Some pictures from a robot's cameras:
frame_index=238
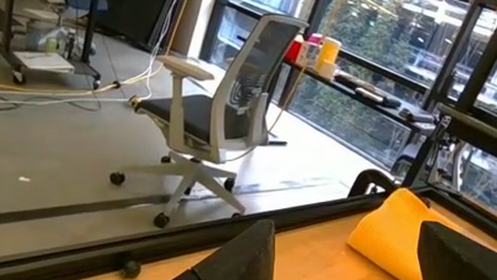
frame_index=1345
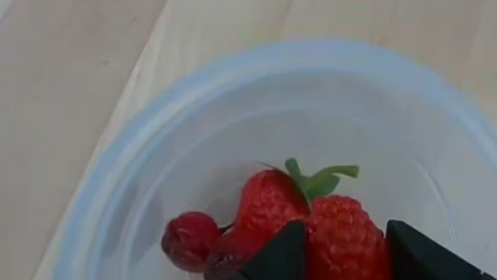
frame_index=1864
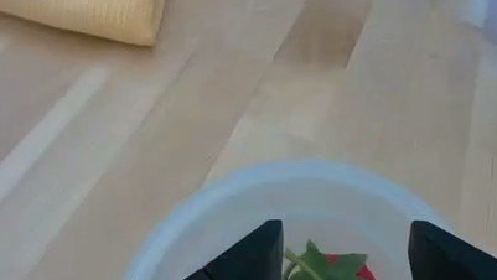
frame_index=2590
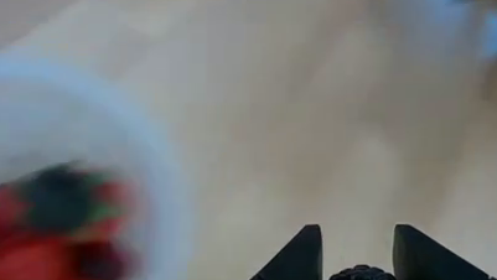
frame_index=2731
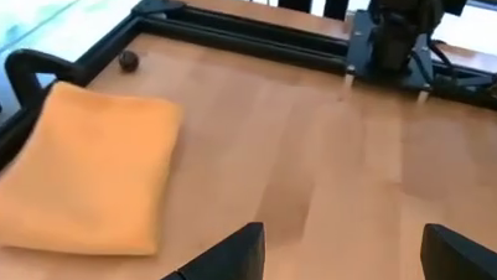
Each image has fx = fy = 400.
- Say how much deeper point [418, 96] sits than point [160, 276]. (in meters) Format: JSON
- {"result_m": 0.22}
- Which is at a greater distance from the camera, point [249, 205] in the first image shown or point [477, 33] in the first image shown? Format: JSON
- {"result": "point [477, 33] in the first image shown"}
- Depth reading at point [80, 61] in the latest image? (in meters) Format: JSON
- {"result_m": 0.53}
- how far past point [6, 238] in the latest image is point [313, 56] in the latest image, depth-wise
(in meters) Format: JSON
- {"result_m": 0.25}
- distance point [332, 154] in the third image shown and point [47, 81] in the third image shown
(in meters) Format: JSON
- {"result_m": 0.17}
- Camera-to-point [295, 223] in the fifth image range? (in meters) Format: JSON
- {"result_m": 0.38}
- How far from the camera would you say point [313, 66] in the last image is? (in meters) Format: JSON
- {"result_m": 0.58}
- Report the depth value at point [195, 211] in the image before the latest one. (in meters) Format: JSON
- {"result_m": 0.23}
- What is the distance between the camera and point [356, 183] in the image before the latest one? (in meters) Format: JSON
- {"result_m": 0.28}
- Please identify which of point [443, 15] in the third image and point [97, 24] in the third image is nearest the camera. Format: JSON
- {"result": "point [97, 24] in the third image"}
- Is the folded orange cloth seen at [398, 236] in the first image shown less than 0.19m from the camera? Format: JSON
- {"result": false}
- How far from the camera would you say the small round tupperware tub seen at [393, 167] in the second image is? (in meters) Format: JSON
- {"result_m": 0.17}
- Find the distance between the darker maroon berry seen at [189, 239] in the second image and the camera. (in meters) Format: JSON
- {"result_m": 0.13}
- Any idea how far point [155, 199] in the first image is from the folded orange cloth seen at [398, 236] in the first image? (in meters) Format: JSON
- {"result_m": 1.76}
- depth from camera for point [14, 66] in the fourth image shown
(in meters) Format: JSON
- {"result_m": 0.23}
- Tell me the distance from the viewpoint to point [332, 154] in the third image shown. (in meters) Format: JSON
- {"result_m": 0.23}
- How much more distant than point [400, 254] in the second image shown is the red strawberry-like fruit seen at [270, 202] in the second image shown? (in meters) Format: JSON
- {"result_m": 0.04}
